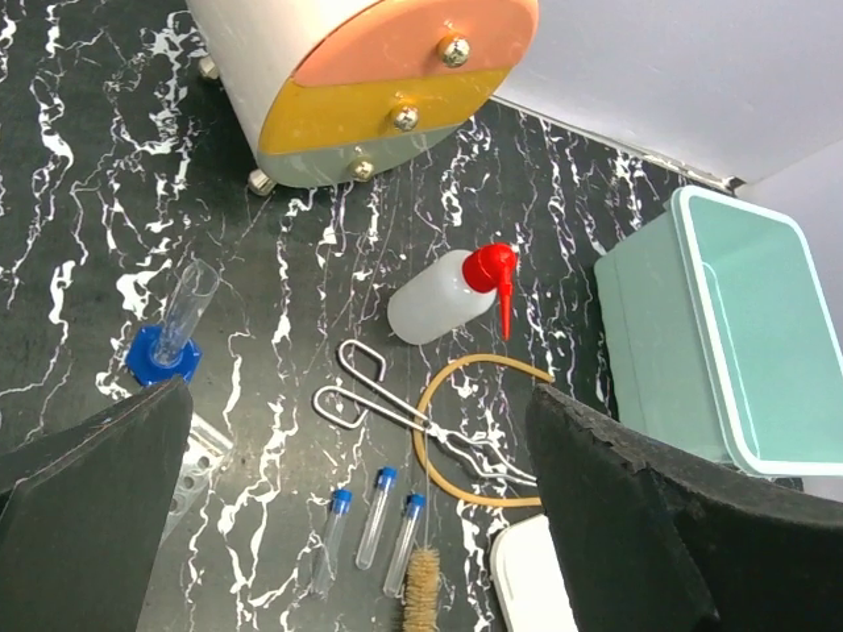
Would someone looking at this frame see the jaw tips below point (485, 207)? yes
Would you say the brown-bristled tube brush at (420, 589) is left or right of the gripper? right
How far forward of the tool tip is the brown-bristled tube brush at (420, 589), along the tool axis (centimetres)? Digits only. 5
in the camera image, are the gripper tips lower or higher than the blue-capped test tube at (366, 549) higher
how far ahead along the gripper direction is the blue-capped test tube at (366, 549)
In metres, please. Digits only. 0.07
